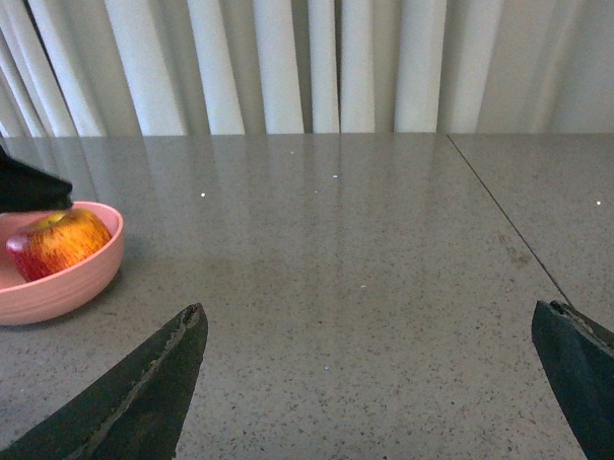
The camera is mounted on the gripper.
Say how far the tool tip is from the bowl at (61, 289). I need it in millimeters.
~275 millimetres

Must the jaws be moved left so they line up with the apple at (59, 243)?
Yes

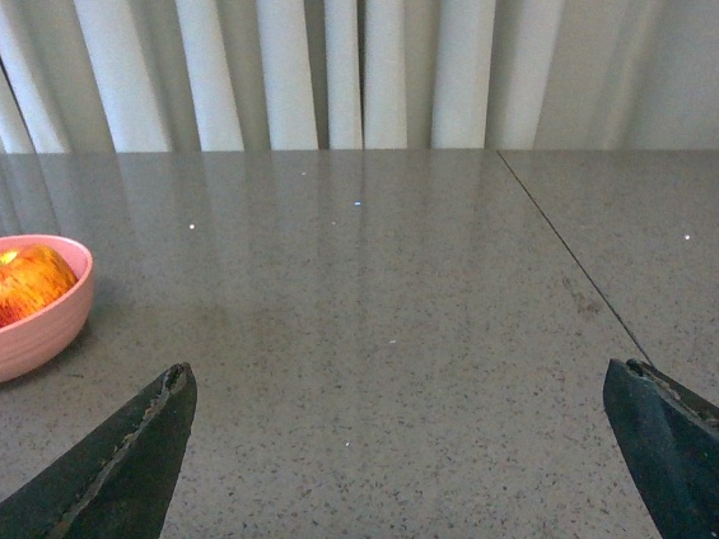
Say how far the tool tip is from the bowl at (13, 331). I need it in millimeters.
~270 millimetres

